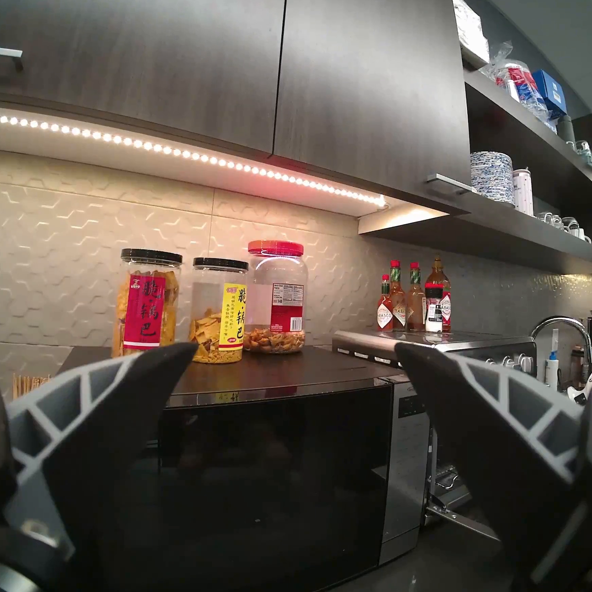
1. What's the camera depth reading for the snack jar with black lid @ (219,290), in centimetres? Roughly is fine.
54
